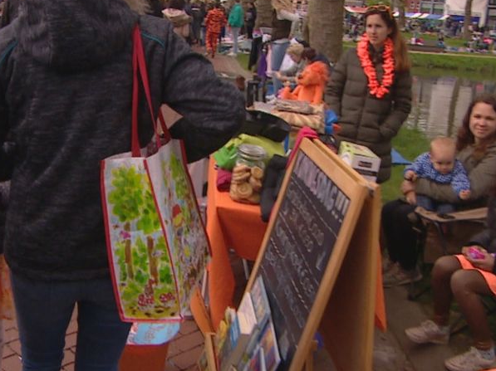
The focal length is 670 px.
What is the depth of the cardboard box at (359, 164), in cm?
364.1
